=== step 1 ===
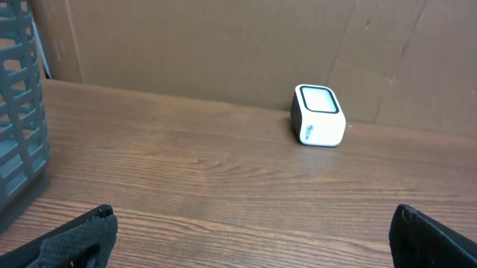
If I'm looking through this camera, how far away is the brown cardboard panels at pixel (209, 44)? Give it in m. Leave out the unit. 0.585
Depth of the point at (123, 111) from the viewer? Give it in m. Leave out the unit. 0.524
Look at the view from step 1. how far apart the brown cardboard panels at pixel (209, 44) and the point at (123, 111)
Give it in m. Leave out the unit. 0.252
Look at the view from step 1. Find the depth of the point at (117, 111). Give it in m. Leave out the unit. 0.517
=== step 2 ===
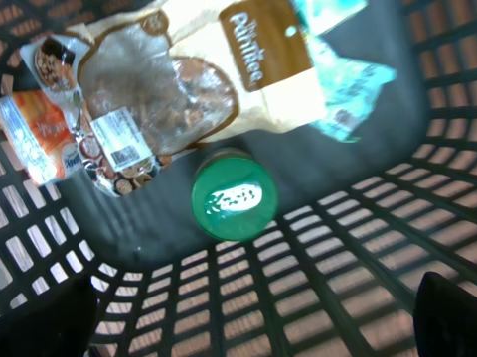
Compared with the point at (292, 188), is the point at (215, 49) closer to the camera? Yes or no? Yes
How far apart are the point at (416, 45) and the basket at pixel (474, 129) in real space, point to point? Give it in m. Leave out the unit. 0.093
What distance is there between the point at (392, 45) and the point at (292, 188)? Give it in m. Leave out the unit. 0.167
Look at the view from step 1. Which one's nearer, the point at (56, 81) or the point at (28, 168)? point at (28, 168)
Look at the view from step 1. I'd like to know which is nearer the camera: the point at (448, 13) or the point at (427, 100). point at (448, 13)
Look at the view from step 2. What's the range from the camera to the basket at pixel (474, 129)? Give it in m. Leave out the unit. 0.264
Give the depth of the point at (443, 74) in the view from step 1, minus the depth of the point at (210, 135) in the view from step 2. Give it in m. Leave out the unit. 0.251
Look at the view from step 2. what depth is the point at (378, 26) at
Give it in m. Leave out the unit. 0.306
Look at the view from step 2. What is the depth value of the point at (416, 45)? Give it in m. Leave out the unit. 0.296
